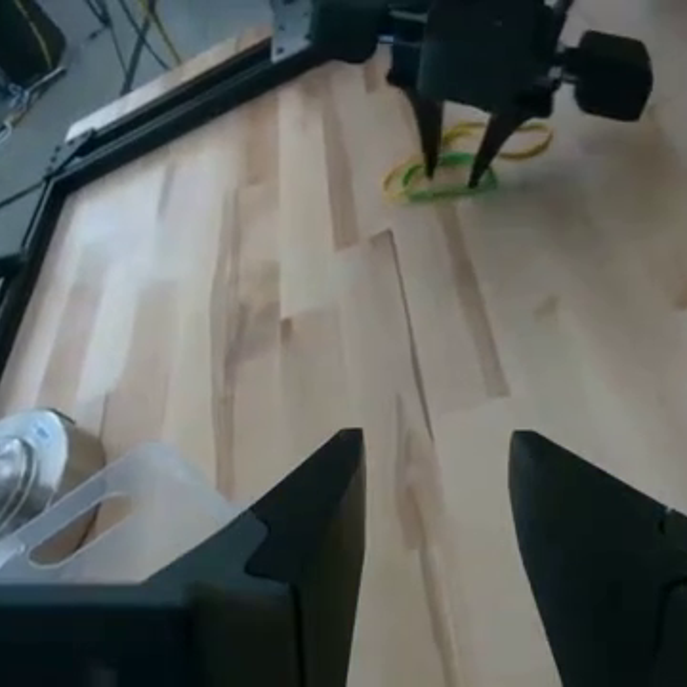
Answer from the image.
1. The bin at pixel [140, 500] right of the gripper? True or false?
false
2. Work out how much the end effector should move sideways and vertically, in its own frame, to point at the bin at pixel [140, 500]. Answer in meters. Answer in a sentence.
The alignment correction needed for the bin at pixel [140, 500] in the gripper's frame is 0.158 m to the left and 0.158 m down.
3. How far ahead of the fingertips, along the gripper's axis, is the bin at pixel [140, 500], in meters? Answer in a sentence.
The along-axis distance from the fingertips to the bin at pixel [140, 500] works out to 0.222 m.
